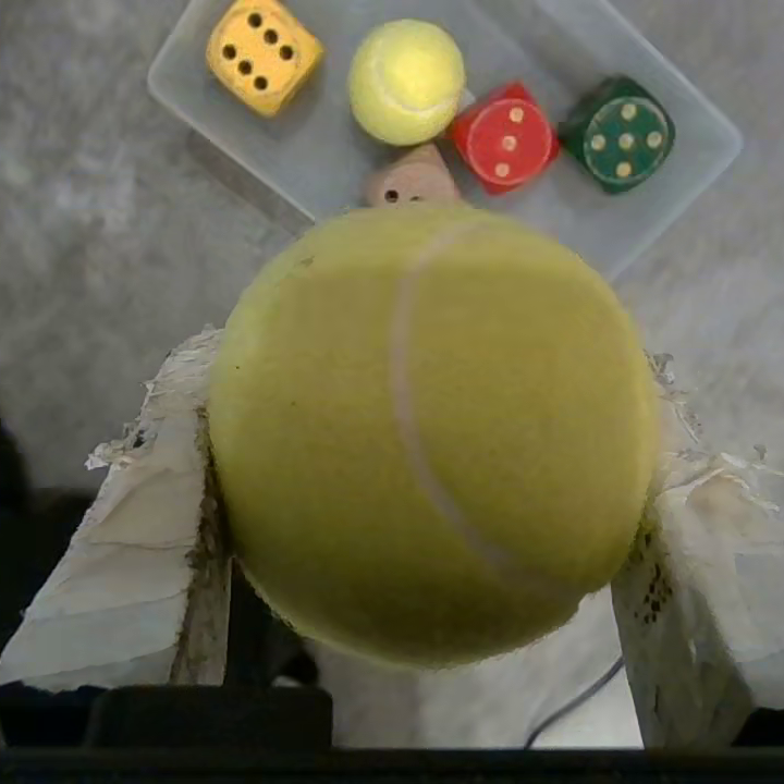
- What does the red die @ column 503, row 138 measure across? Reply in plain English.
- Probably around 0.047 metres.
- What is the direct line distance between the peach die @ column 411, row 181 and the yellow die @ column 264, row 54? Reply in plain English.
- 0.101 metres
- From where this photo was taken, how far away is the dark green die @ column 616, row 133? Reply in plain English.
- About 0.376 metres from the camera.
